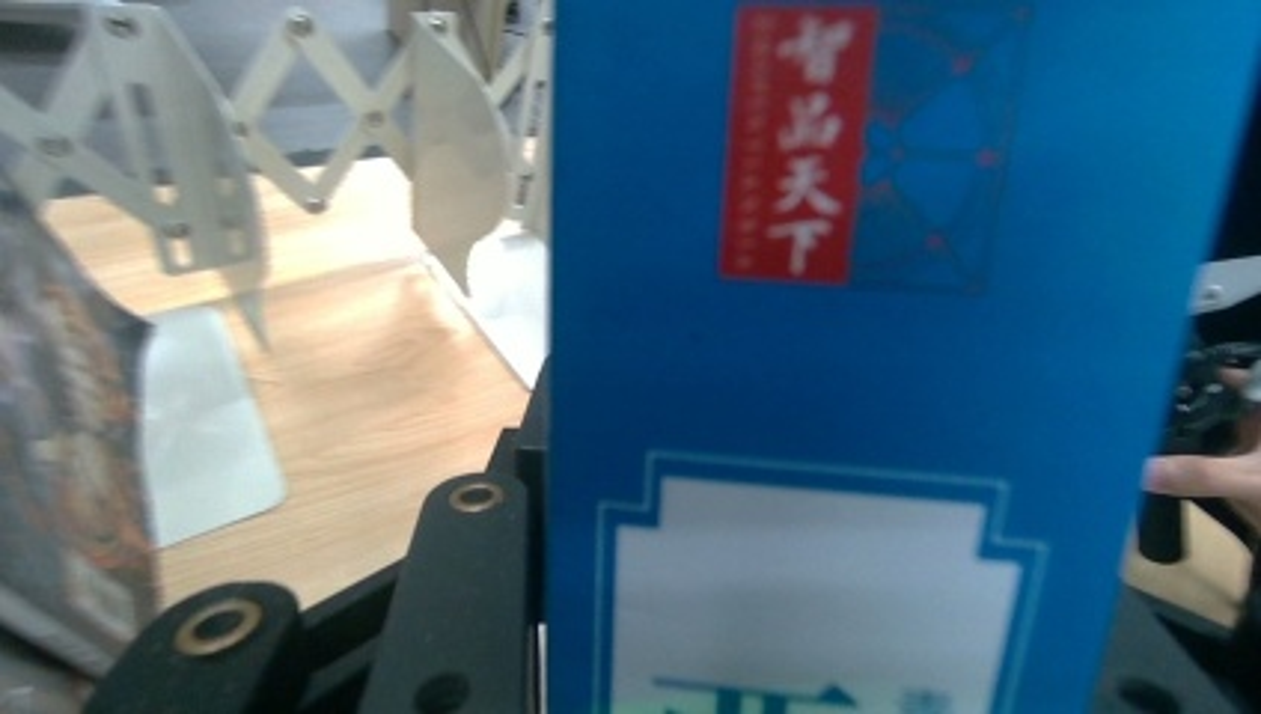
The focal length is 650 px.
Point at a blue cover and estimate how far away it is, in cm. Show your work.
Location: (911, 403)
Edge pixels: (554, 356), (1173, 356)
Size in the image = 1173 − 554 = 619 px
Real size ≈ 4.2 cm
Depth = focal length × real size ÷ size in the image = 650 × 4.2 ÷ 619 = 4.4 cm
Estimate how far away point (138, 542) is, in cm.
25.2
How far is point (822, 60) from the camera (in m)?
0.041
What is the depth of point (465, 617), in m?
0.062
